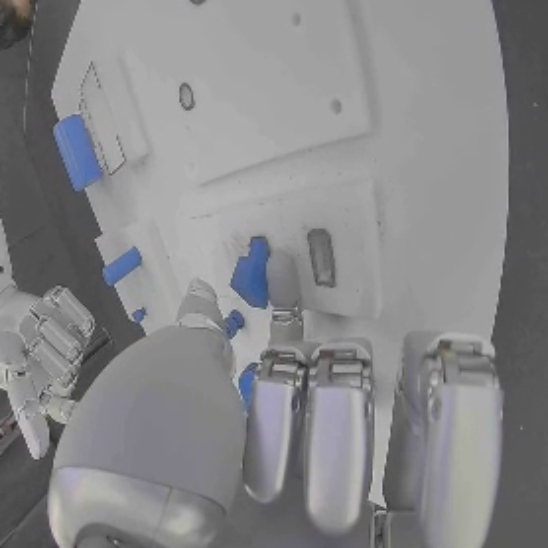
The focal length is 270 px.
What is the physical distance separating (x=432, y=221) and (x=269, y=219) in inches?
3.01

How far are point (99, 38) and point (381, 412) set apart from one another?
11.96 inches

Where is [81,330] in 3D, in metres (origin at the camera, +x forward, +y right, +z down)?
(0.204, -0.177, 0.038)

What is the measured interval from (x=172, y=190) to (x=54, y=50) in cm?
25.5

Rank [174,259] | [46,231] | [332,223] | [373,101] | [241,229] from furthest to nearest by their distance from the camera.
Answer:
1. [46,231]
2. [174,259]
3. [241,229]
4. [332,223]
5. [373,101]

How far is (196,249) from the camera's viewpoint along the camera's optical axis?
19.5 centimetres

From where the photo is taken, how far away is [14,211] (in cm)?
62.1

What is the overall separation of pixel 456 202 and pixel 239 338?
6.67 inches

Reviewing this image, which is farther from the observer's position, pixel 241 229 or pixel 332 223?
pixel 241 229

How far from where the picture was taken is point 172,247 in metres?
0.213

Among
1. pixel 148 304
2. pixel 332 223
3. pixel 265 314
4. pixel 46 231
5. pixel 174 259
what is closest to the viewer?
pixel 332 223

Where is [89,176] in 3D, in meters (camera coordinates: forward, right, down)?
(0.220, -0.178, -0.084)

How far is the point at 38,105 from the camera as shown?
0.301 metres

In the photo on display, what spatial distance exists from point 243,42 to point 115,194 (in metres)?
0.198

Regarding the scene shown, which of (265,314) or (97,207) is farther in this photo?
(97,207)

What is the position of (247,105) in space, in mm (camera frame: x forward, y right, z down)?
(117, -11, -63)

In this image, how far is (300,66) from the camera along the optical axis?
0.318 ft

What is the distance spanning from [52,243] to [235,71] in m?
0.980

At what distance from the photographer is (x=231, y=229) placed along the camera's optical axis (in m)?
0.155

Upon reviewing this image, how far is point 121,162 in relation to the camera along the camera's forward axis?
0.171 metres

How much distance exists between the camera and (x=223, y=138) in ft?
0.431

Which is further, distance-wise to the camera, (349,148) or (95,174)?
(95,174)

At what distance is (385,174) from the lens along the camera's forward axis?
10.4 cm
